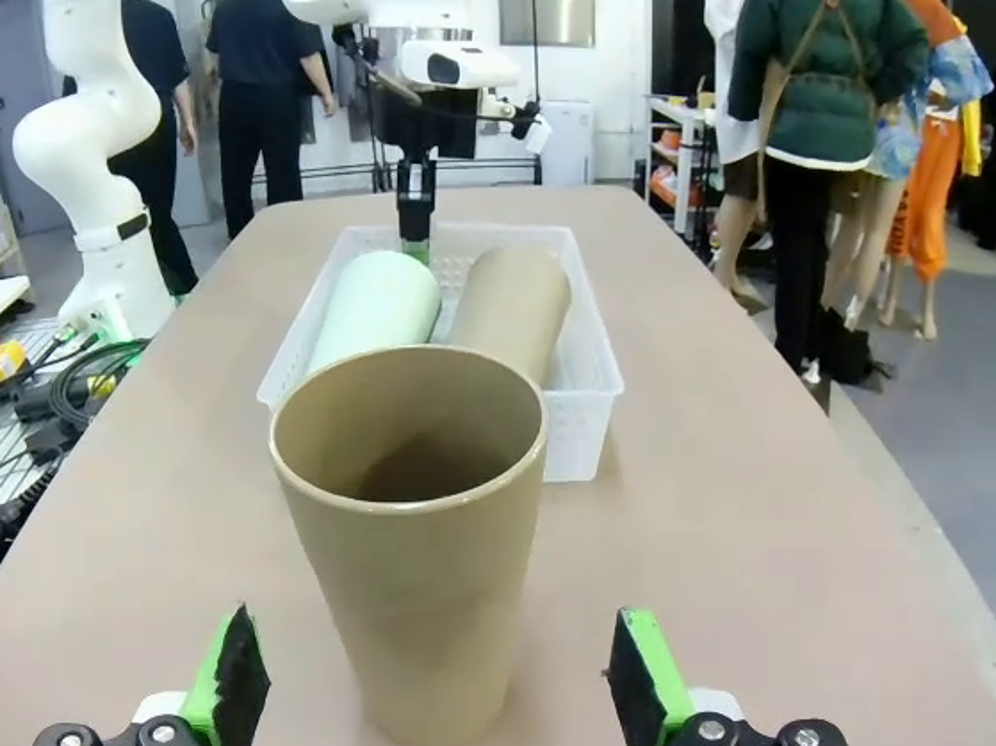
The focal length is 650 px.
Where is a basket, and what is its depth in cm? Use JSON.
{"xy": [578, 424], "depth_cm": 36.2}
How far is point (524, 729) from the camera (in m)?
0.269
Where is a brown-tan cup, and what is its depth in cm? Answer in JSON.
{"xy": [408, 449], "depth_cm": 25.0}
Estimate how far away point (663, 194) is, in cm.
286.8
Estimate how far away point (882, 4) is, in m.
1.156
